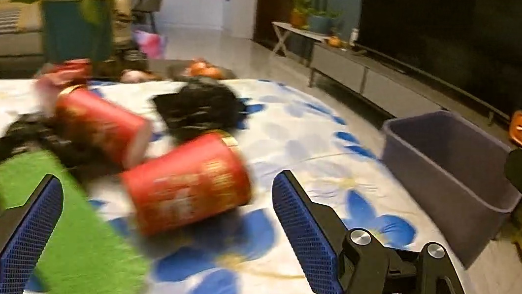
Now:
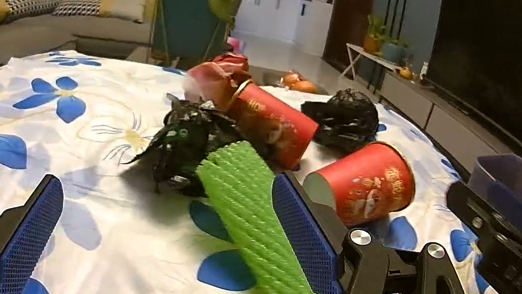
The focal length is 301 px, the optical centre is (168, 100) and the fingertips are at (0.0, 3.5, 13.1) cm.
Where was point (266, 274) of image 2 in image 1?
[54, 278]
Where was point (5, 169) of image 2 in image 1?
out of view
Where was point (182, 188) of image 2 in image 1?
out of view
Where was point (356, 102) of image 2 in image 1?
[203, 88]
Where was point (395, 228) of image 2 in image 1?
[249, 224]
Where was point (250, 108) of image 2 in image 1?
[69, 114]
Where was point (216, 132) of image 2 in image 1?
[28, 144]
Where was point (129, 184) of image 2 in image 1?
out of view
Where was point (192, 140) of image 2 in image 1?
[0, 154]
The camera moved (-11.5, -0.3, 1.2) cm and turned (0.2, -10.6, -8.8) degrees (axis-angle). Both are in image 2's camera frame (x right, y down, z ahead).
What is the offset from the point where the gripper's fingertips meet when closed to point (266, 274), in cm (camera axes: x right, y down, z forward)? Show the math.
In image 1: (54, 278)
Lens distortion: too large to triangulate
Depth ≈ 14.6 cm
Right of the camera ≈ 5.6 cm
Down from the camera ≈ 10.1 cm
Offset = (right, down, depth) − fingertips = (5.6, 10.1, 14.6) − (0.0, 3.5, 13.1) = (5.6, 6.6, 1.5) cm
Between the fingers? no
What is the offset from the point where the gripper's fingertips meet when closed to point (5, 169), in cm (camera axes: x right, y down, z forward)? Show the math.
In image 1: out of view, so can't triangulate
Depth ≈ 20.1 cm
Right of the camera ≈ -12.4 cm
Down from the camera ≈ 5.3 cm
Offset = (right, down, depth) − fingertips = (-12.4, 5.3, 20.1) − (0.0, 3.5, 13.1) = (-12.4, 1.8, 7.0) cm
Between the fingers? no
